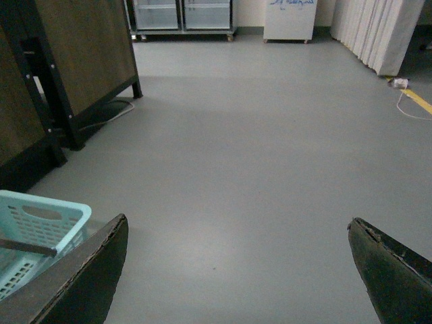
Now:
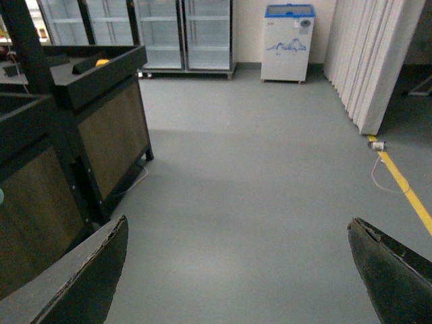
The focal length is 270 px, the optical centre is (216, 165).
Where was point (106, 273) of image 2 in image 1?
on the gripper
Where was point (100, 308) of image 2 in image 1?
on the gripper
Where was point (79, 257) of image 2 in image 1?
on the gripper
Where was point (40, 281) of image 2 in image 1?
on the gripper
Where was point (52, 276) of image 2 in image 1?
on the gripper
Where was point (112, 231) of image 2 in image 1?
on the gripper
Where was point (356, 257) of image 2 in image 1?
on the gripper
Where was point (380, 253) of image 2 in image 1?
on the gripper
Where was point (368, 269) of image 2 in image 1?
on the gripper
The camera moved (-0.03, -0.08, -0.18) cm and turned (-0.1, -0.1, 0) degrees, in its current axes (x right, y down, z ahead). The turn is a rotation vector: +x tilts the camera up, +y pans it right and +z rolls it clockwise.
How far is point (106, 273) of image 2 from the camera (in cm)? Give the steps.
In image 1: it moves with the camera, so can't triangulate
Depth ~ 8.2 cm
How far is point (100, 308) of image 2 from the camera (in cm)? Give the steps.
In image 1: it moves with the camera, so can't triangulate
Depth ~ 8.1 cm
